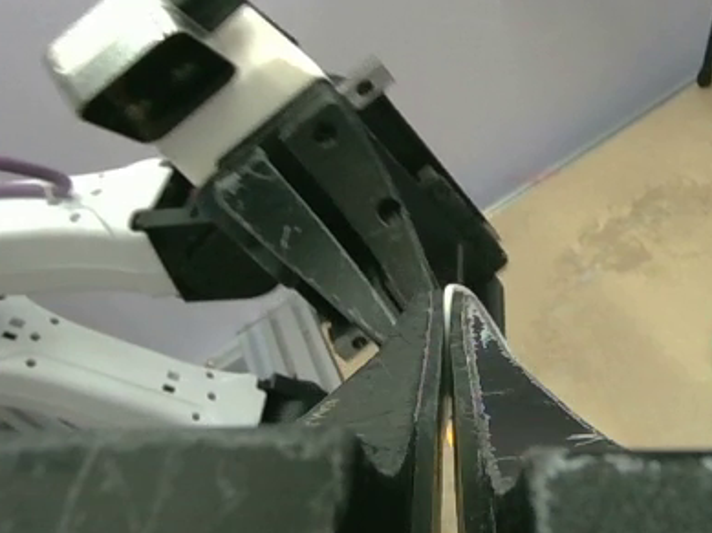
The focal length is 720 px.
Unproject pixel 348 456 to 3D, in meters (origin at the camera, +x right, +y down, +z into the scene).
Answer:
(0.000, 0.010, 0.038)

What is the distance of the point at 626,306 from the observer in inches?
24.96

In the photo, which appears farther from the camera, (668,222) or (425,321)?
(668,222)

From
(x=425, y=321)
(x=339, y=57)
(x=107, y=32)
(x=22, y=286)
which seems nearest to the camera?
(x=425, y=321)

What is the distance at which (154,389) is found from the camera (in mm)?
515

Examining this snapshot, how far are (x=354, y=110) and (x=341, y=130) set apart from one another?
0.013 metres

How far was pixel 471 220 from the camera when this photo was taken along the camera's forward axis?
0.267 metres

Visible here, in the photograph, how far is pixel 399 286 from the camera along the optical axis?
0.754 feet

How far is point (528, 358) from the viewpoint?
652mm

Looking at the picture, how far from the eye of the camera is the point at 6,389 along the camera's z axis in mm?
492

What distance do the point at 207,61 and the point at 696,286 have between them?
1.730 feet

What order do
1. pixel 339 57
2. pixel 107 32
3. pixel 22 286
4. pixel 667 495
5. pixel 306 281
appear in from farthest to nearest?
1. pixel 339 57
2. pixel 22 286
3. pixel 306 281
4. pixel 107 32
5. pixel 667 495

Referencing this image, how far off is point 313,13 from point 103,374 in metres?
0.388

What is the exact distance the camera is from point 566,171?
80.1 cm

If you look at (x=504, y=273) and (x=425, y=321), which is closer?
(x=425, y=321)

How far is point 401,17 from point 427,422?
69.5cm

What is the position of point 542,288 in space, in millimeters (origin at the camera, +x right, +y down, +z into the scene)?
(185, 22, 700)

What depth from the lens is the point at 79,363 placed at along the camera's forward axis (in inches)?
19.81

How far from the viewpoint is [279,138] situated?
0.772 ft

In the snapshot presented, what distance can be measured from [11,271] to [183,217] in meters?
0.123

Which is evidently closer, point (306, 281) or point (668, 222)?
point (306, 281)

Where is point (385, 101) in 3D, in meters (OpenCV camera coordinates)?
(0.011, -0.059, 0.255)

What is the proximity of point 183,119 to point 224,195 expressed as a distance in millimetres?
27
